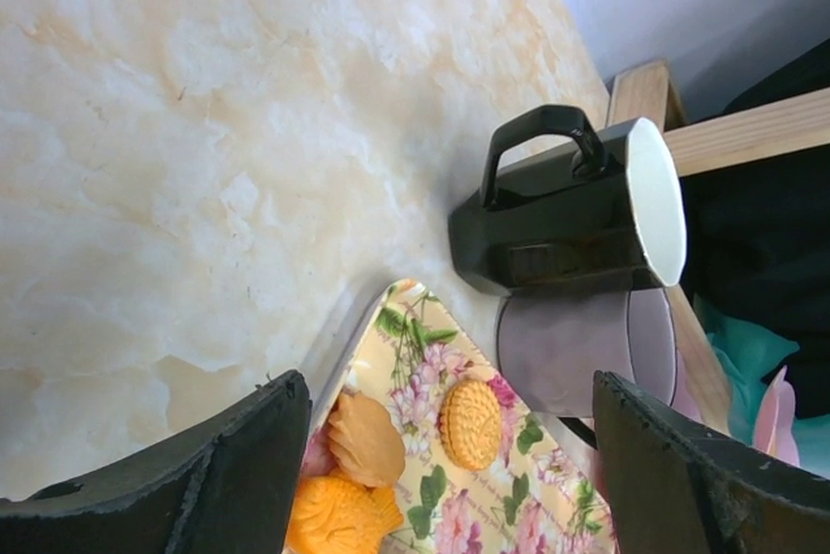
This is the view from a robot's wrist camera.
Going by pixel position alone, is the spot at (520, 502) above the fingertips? No.
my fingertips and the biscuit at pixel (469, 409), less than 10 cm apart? No.
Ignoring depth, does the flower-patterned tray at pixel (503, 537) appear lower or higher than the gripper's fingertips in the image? Lower.
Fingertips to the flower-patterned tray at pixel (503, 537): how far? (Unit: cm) Approx. 21.3 cm.
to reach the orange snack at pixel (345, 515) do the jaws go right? No.
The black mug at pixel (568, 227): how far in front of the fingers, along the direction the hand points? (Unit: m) Approx. 0.122 m.
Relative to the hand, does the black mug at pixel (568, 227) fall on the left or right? Right.
